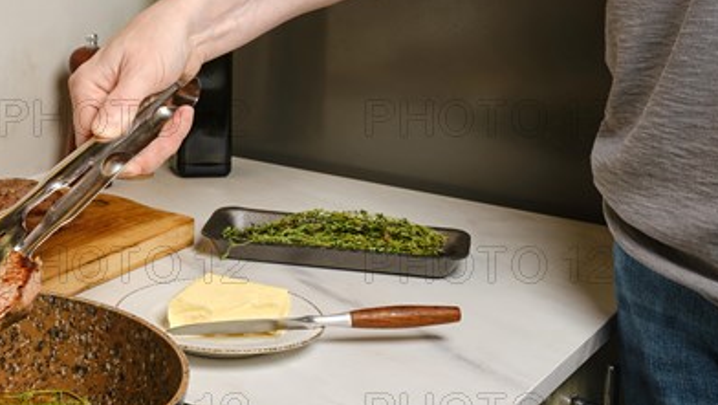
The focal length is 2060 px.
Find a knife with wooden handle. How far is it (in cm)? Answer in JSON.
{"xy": [341, 319], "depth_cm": 151.8}
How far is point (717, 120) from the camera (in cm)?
137.4
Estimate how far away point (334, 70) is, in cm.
200.2
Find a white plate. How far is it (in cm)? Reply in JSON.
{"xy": [218, 343], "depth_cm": 148.8}
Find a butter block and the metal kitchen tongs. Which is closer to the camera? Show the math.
Butter block: pixel (226, 301), depth: about 152.2 cm
Metal kitchen tongs: pixel (68, 175), depth: about 131.0 cm
Depths: 131.0 < 152.2
Closer: metal kitchen tongs
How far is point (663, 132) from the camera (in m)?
1.404
